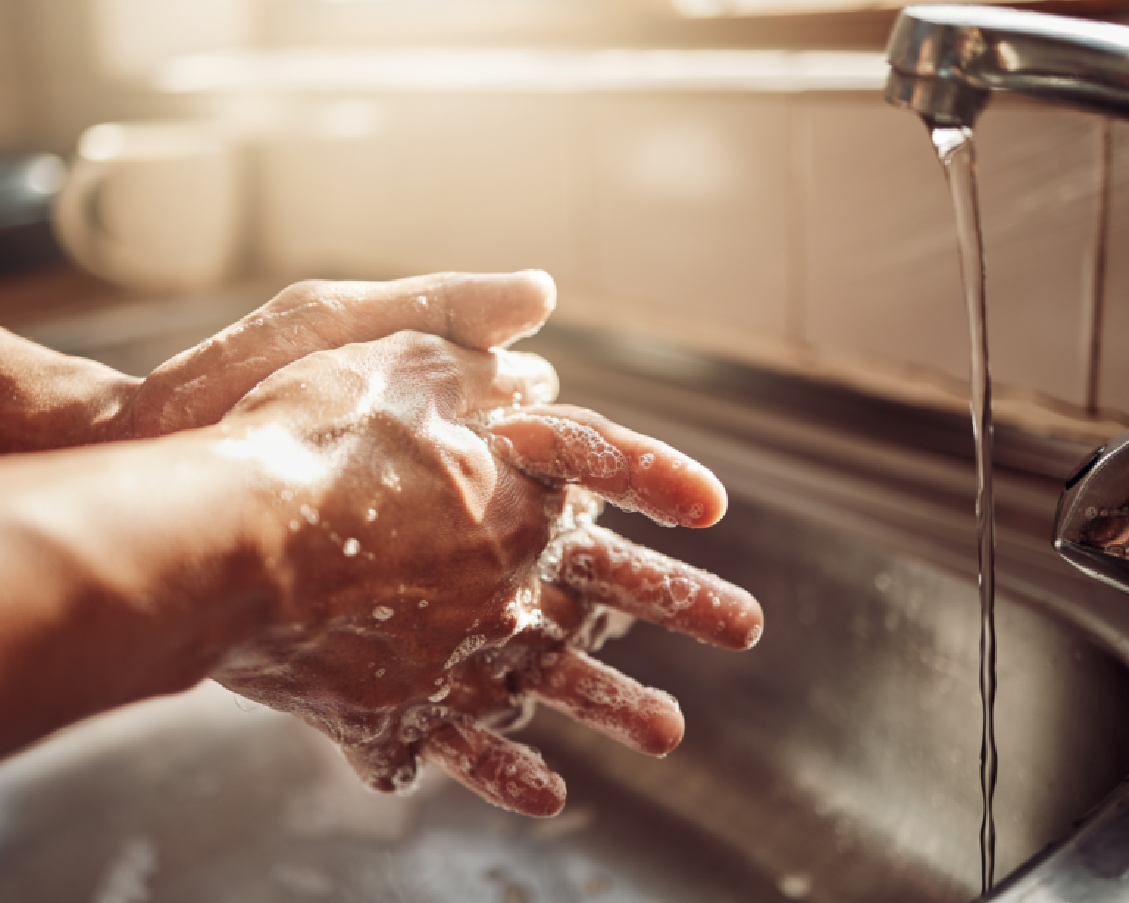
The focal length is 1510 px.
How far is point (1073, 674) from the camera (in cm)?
52.7
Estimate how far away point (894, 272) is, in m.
0.62
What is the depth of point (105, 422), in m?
0.53
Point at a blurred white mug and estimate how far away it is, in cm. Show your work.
Pixel: (153, 205)
Edges: (58, 197), (243, 212)
Span in pixels = √((243 - 58)² + (212 - 197)²) = 186 px
Real span ≈ 11.5 cm
Distance = focal length × real span / span in pixels = 1510 × 11.5 / 186 = 93.4 cm
